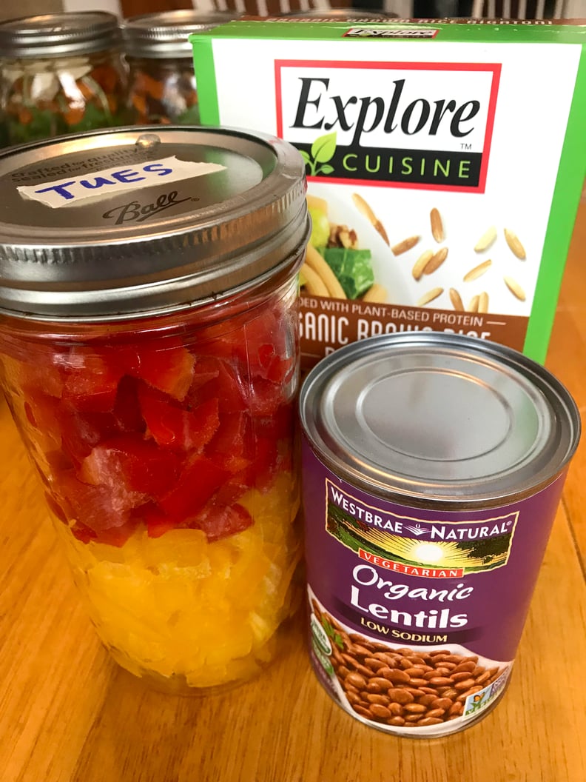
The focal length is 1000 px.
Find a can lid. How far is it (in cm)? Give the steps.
Pixel: (438, 419)
Opposite edges: (300, 403), (579, 435)
Size in pixels = √((579 - 300)² + (435 - 403)²) = 281 px
Real size ≈ 8.1 cm
Depth = focal length × real size / size in pixels = 1000 × 8.1 / 281 = 28.8 cm
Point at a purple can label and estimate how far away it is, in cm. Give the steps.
Pixel: (418, 600)
Opposite edges: (305, 441), (458, 729)
Size in pixels = √((458 - 305)² + (729 - 441)²) = 326 px
Real size ≈ 9.2 cm
Depth = focal length × real size / size in pixels = 1000 × 9.2 / 326 = 28.2 cm
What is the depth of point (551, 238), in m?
0.322
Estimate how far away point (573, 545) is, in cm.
35.4
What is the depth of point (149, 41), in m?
0.425
